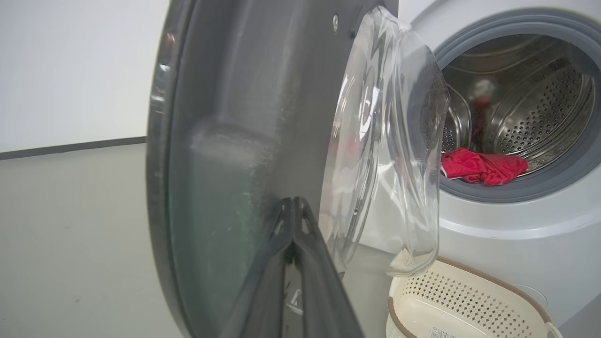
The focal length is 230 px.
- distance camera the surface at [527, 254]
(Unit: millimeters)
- About 427 millimeters.
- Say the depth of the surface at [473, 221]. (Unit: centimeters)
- Close to 47.4 centimeters.
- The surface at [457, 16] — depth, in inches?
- That's 13.7 inches.
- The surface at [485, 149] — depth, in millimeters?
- I'd say 688 millimeters.
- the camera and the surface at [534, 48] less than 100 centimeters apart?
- yes
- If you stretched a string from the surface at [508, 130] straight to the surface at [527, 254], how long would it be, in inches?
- Roughly 14.8 inches.
